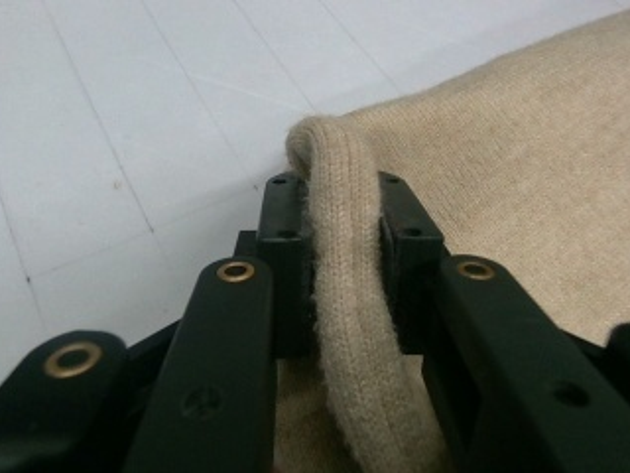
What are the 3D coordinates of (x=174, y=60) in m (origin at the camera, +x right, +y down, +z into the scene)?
(-0.047, -0.059, 0.141)

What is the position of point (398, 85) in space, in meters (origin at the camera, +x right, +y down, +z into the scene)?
(0.029, -0.052, 0.147)

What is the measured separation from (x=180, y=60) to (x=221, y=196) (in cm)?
5.6

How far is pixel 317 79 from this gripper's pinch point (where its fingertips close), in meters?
0.06

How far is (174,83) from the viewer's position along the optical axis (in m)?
0.14

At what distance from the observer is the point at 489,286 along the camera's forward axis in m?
0.07

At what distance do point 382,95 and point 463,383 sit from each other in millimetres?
101

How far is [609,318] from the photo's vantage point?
10.9 cm

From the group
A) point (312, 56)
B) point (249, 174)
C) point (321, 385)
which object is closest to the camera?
point (321, 385)

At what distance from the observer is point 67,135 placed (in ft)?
0.40

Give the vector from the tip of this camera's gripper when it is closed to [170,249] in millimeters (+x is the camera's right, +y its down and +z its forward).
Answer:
(-41, 8, 2)

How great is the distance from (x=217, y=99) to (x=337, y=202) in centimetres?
6.7

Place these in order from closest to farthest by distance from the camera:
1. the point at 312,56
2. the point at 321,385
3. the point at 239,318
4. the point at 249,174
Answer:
the point at 239,318
the point at 321,385
the point at 249,174
the point at 312,56

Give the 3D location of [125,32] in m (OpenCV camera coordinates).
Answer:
(-0.065, -0.070, 0.144)

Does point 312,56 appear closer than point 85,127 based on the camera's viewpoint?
No

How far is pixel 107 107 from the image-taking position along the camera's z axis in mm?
129

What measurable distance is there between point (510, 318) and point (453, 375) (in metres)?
0.02

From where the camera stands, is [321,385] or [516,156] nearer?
[321,385]

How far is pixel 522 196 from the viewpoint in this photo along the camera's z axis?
0.12 meters

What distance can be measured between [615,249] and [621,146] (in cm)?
4.1

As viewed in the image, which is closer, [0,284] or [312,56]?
[0,284]

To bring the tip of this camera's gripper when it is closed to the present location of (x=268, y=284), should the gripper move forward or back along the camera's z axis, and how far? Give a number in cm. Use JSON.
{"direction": "back", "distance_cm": 3.3}

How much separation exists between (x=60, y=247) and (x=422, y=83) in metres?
0.12

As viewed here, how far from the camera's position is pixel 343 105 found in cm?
14.0

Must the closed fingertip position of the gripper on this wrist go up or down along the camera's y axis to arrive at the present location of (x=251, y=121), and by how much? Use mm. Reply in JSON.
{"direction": "up", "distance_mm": 31}

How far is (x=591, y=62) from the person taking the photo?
0.15 metres

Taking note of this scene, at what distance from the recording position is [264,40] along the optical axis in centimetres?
15.0
